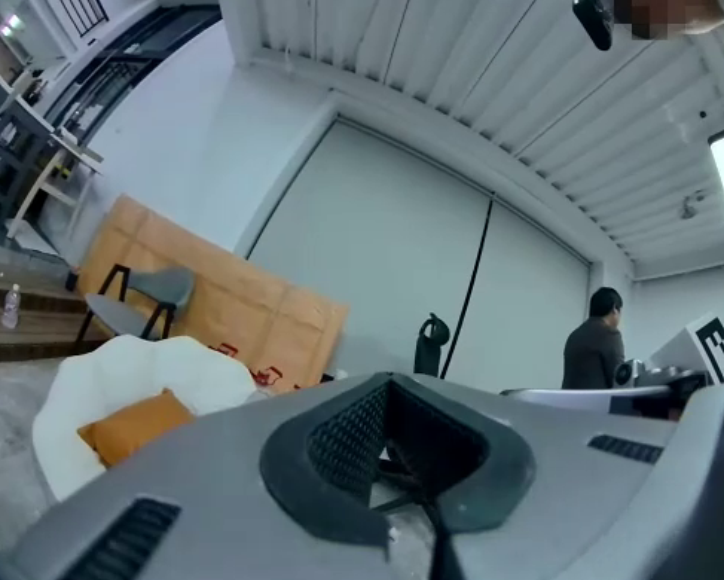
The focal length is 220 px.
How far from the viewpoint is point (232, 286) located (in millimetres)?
1295

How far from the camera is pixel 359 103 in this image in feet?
5.24

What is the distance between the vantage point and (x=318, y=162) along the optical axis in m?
1.70

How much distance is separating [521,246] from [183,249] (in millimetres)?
2809

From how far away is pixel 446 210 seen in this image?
1.80m

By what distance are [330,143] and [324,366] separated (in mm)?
1790

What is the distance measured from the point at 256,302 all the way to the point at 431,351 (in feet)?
3.45

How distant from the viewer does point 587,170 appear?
1.29 meters

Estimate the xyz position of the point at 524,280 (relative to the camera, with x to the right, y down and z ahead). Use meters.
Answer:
(1.552, -0.065, 1.832)

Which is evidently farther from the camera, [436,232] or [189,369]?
[436,232]

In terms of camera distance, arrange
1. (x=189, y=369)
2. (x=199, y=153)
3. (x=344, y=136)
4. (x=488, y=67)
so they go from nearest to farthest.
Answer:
(x=189, y=369) < (x=488, y=67) < (x=199, y=153) < (x=344, y=136)

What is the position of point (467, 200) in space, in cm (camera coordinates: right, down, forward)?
(98.1, -83.6, 184.0)

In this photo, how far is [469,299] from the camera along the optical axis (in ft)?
5.70

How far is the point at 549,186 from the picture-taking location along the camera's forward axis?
1692 millimetres

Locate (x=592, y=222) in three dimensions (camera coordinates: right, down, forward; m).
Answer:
(2.677, -0.731, 1.751)

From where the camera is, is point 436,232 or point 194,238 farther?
point 436,232

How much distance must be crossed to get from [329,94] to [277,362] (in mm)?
2190

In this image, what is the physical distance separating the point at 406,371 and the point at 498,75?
2.37 m

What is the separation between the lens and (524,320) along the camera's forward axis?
179.2cm

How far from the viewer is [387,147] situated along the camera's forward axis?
179.4cm

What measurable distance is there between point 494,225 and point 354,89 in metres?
1.80

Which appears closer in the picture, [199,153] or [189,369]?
[189,369]

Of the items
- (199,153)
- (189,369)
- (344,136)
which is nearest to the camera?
(189,369)
